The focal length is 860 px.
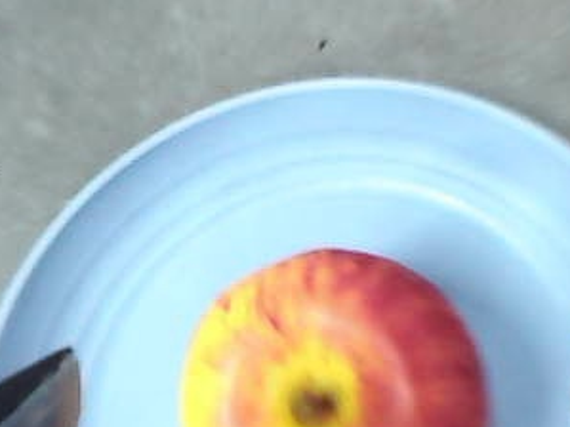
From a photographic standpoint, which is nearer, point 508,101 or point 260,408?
point 260,408

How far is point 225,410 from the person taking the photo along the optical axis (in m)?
0.178

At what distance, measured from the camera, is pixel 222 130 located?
0.266m

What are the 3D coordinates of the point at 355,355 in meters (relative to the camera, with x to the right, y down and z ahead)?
(0.014, 0.029, 0.174)

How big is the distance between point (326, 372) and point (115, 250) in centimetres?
10.9

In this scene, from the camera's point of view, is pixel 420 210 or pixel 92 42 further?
pixel 92 42

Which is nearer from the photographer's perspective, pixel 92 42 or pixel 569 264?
pixel 569 264

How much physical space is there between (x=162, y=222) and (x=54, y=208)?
0.047 meters

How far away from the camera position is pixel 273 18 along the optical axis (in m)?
0.305

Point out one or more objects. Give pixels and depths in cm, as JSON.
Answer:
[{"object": "apple", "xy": [332, 401], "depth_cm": 17.4}]

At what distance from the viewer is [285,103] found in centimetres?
26.4

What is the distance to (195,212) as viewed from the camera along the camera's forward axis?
269 millimetres

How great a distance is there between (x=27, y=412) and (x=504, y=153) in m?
0.180

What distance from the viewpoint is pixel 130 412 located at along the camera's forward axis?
0.252 meters

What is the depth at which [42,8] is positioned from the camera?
0.325m

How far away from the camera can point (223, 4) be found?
0.311m

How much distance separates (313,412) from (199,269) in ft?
0.327

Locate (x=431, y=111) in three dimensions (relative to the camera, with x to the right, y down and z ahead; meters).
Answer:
(0.044, -0.031, 0.258)
